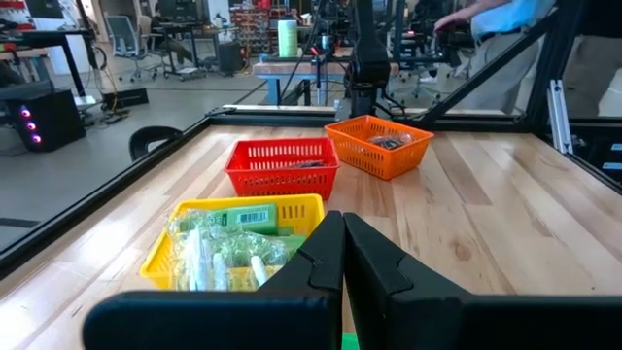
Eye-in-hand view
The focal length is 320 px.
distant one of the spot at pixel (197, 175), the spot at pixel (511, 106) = The spot at pixel (511, 106)
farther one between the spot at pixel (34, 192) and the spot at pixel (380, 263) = The spot at pixel (34, 192)
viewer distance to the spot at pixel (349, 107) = 76 centimeters
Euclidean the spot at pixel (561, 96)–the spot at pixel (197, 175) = 72 centimeters
